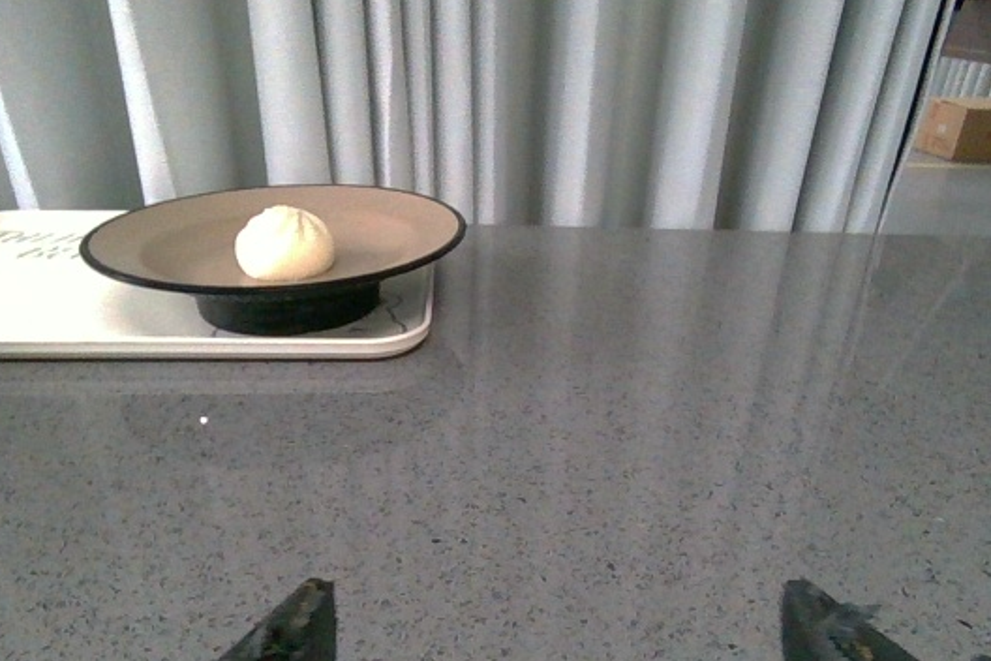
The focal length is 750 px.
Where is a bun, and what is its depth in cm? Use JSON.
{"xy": [282, 243], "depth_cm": 43.3}
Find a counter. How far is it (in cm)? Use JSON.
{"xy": [633, 481], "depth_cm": 31.9}
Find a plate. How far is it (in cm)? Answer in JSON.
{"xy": [391, 226], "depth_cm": 51.1}
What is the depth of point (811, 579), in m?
0.27
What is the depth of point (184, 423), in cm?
35.8
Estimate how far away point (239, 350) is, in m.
0.41
